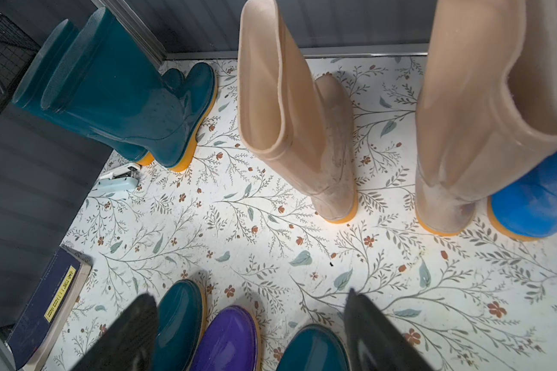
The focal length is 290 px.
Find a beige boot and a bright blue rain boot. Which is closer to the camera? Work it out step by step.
Beige boot: at (294, 110), depth ≈ 21.9 cm
Bright blue rain boot: at (108, 89), depth ≈ 43.0 cm
Depths: 21.9 < 43.0
Closer: beige boot
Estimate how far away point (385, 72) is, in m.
0.50
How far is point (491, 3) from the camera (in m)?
0.19
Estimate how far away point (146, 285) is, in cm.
50.9
